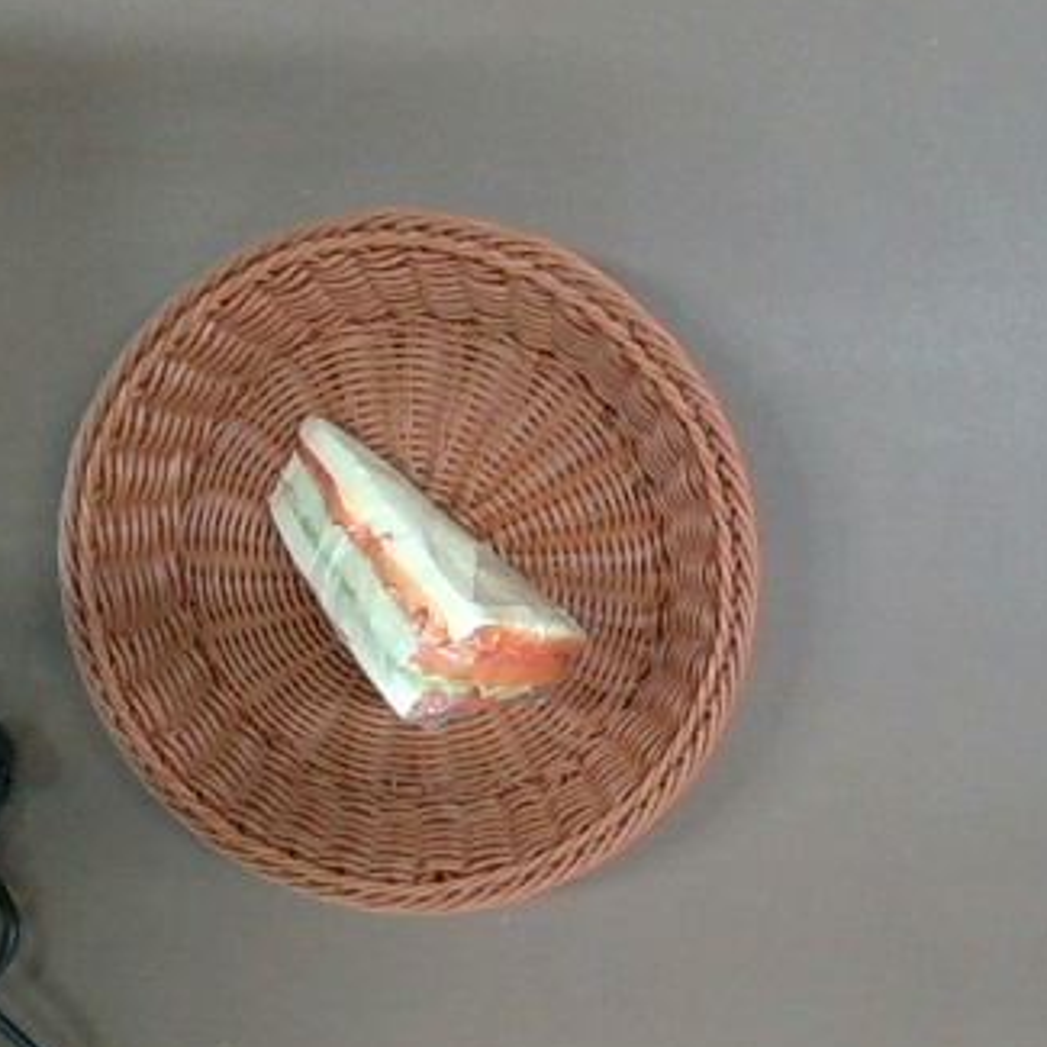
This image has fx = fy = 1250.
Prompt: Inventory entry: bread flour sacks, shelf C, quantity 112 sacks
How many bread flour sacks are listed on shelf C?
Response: The entry lists 112 sacks of bread flour.

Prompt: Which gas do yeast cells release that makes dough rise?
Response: Yeast releases carbon dioxide, which makes dough rise.

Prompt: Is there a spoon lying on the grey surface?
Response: No, there is no spoon on the grey surface.

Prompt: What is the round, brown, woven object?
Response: It is a wicker-style basket.

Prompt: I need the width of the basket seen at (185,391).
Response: About 29.1 centimetres

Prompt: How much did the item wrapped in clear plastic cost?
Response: I can't tell its price from the photo.

